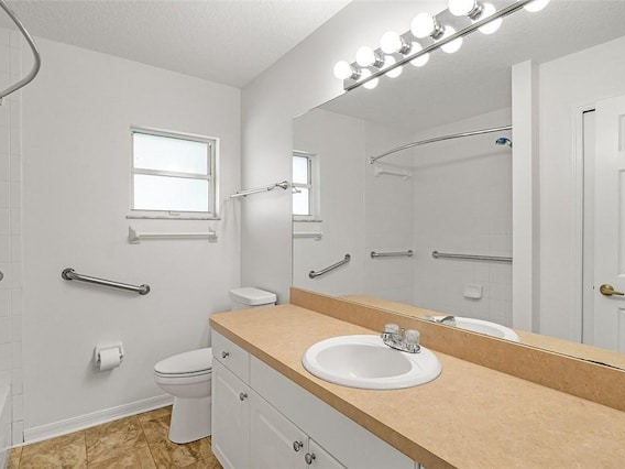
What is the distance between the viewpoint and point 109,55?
91.7 inches

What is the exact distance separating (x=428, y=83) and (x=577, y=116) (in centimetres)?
60

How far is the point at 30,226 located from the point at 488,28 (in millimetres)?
2494

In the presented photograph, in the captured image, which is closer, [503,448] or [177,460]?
[503,448]

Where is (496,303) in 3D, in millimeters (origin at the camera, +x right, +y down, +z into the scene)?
(645, 241, 1256)

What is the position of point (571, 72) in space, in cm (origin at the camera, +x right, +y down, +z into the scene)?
(74, -46, 102)

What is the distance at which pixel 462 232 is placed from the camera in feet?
4.45

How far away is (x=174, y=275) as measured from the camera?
8.42 feet

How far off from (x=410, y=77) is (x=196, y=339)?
7.38 ft

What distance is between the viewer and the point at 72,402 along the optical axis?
2225mm

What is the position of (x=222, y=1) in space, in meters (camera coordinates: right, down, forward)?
(-0.46, -1.19, 1.83)

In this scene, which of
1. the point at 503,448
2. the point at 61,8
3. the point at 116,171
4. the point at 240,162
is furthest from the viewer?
the point at 240,162

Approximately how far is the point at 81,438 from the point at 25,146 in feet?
5.73

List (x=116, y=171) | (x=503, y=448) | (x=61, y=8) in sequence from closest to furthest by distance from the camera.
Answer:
(x=503, y=448) < (x=61, y=8) < (x=116, y=171)

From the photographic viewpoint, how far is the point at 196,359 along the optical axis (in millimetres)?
2244

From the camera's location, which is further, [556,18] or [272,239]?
[272,239]

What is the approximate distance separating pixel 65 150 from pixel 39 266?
0.72 m

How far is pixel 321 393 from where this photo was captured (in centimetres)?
103

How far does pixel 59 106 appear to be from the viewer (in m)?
2.18

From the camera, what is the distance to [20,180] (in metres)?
2.05

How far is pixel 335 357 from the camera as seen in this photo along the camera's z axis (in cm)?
138

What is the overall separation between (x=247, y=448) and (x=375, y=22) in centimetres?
200

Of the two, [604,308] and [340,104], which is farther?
[340,104]
